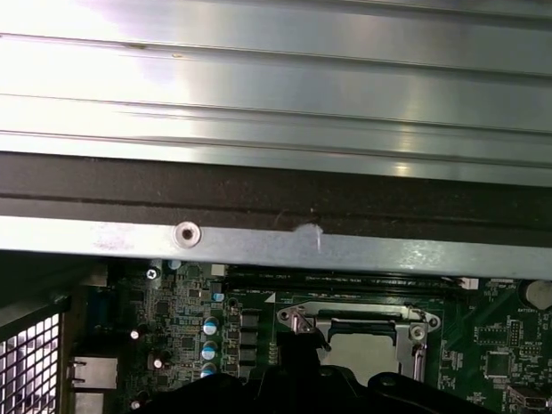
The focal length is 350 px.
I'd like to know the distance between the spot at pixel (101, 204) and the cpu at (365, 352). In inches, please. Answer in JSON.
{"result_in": 7.5}
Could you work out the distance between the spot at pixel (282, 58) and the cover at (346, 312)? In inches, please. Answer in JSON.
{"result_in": 6.8}
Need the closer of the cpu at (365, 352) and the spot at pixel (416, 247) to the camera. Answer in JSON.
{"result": "spot at pixel (416, 247)"}
